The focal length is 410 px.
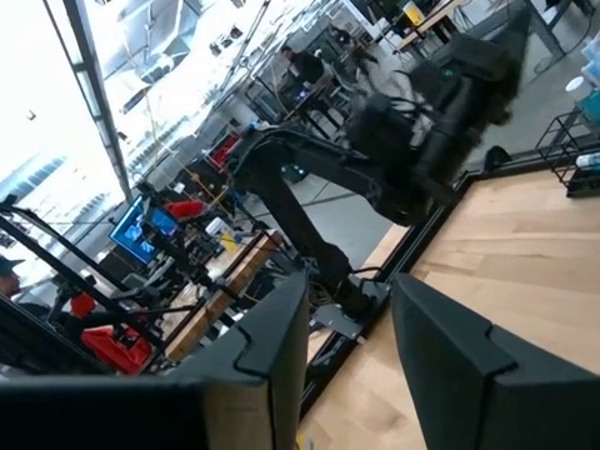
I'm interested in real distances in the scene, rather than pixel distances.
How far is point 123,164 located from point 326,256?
4908 mm

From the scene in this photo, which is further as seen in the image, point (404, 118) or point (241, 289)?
point (241, 289)

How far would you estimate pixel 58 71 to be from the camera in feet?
11.925

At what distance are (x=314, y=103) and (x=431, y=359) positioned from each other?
212.18 inches

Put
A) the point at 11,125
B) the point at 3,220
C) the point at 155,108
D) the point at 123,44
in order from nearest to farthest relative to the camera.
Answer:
the point at 3,220, the point at 11,125, the point at 123,44, the point at 155,108

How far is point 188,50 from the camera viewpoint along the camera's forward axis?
5013mm

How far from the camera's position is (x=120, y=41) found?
4435 mm

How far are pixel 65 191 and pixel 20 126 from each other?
105.7cm

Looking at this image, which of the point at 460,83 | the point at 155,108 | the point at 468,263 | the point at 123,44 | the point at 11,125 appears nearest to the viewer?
the point at 460,83

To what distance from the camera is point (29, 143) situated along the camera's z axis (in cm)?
421.0

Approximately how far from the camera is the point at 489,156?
80.0 centimetres

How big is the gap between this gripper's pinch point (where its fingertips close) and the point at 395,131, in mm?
376

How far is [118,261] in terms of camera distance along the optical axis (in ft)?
12.642

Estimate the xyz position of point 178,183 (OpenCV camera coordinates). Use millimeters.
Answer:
(-1486, -515, 5021)

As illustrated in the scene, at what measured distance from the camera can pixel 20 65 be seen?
332.8cm

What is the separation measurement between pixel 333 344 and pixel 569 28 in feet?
12.041

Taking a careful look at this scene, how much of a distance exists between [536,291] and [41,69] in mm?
4131

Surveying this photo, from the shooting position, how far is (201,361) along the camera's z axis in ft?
0.204

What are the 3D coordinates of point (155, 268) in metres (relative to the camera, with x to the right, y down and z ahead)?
(-1.261, 0.377, 3.605)

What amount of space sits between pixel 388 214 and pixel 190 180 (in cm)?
483.0

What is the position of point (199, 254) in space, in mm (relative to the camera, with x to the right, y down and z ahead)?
(-647, 189, 2648)

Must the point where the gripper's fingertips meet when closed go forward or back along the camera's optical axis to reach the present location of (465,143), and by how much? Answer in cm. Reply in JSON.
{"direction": "forward", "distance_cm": 32.6}

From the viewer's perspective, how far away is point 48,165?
4.622m

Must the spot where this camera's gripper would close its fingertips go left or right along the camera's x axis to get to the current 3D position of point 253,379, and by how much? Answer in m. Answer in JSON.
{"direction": "left", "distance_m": 0.022}

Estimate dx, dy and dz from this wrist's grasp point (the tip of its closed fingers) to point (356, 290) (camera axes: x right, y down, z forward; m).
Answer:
(0.095, 0.108, 0.665)

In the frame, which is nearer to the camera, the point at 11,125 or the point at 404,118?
the point at 404,118

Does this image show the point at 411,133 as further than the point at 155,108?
No
